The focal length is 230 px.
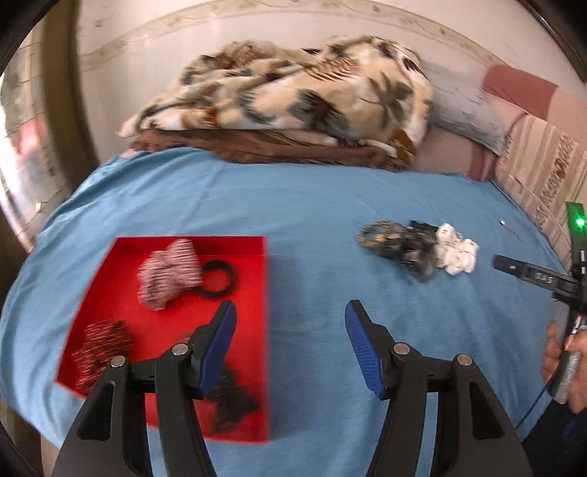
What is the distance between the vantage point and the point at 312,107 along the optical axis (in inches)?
17.10

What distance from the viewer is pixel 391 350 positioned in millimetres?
73

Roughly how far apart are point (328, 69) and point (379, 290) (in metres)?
0.53

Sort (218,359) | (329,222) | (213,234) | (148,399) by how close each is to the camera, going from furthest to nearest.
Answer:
(329,222)
(213,234)
(148,399)
(218,359)

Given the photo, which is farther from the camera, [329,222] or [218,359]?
[329,222]

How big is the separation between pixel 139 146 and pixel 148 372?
781mm

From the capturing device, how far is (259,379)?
0.18 meters

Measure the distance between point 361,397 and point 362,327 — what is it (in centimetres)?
13.8

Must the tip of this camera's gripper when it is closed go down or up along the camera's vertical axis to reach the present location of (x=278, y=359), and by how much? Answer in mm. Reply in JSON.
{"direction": "down", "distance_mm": 78}

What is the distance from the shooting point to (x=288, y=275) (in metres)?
0.28

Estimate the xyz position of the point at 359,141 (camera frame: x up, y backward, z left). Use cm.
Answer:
(26.2, -50.6, -17.1)

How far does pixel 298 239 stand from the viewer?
0.33 m

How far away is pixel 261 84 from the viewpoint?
0.46 metres

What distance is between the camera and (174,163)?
1.594ft

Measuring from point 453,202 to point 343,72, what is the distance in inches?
16.47

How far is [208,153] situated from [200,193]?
166 mm

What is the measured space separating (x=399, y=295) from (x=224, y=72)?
76.8cm

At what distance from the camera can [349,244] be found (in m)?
0.33

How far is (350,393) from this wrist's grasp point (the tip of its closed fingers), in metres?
0.13

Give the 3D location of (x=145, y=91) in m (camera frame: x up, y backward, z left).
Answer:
(0.671, -0.646, 0.634)

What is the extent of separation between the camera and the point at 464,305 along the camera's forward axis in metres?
0.24

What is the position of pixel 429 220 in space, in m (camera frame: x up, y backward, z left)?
(0.050, -0.380, -0.270)

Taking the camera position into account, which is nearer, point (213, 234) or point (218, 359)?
point (218, 359)

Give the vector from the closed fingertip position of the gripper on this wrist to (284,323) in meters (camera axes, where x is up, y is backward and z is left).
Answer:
(-0.050, -0.103, 0.007)

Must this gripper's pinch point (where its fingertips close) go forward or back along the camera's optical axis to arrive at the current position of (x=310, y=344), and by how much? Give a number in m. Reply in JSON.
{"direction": "forward", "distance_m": 0.085}

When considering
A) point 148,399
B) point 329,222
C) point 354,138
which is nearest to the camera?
point 148,399
